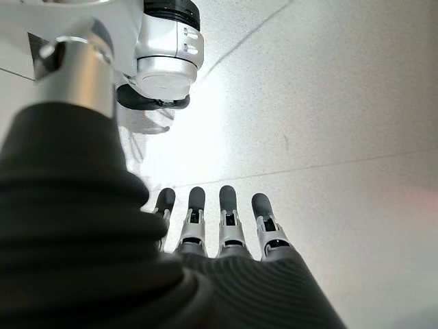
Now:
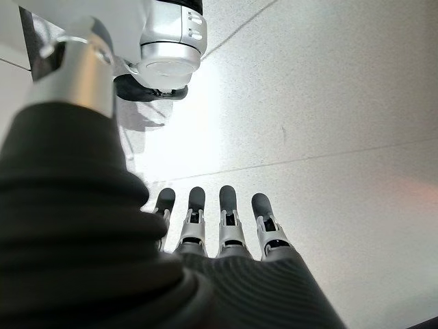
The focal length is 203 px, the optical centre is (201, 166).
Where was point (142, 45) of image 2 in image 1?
[138, 59]
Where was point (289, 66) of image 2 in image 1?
[291, 75]
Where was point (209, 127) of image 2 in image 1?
[210, 135]
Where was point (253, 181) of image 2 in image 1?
[255, 190]
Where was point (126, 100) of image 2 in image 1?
[128, 108]
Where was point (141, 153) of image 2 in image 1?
[143, 161]
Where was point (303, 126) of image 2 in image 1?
[306, 135]
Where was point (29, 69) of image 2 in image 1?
[33, 78]
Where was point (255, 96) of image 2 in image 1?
[257, 105]
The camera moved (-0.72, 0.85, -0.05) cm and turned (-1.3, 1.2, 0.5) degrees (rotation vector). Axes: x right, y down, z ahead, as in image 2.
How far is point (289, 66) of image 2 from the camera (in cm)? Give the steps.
Same point in image 1: (291, 75)
Lens distortion: small
Without the rotation = (291, 75) rotated by (1.3, -1.2, -0.5) degrees = (286, 69)
Parallax in x = 286 − 289 = -3 px, too small to triangulate
Estimated depth ≈ 49.4 cm
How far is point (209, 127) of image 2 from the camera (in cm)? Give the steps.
Same point in image 1: (210, 135)
Lens distortion: small
Without the rotation = (210, 135) rotated by (1.3, -1.2, -0.5) degrees = (205, 130)
Parallax in x = 205 − 209 = -4 px, too small to triangulate
Estimated depth ≈ 50.5 cm
